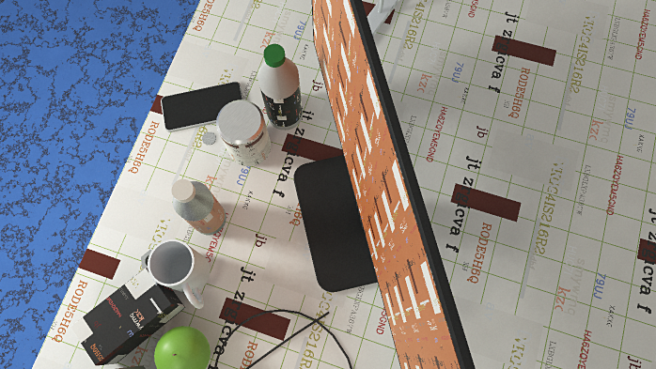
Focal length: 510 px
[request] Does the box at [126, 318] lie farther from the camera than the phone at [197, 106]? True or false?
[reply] false
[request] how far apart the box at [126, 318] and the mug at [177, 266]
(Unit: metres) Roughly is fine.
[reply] About 0.12 m, straight-line.
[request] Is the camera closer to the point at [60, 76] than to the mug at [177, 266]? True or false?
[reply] false
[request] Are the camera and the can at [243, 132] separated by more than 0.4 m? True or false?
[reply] true
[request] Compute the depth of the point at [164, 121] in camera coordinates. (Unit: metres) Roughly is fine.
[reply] The depth is 0.88 m.
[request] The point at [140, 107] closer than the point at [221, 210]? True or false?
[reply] false
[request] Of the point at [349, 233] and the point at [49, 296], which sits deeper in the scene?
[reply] The point at [49, 296] sits farther back.
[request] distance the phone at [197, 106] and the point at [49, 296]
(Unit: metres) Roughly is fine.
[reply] Approximately 0.90 m.
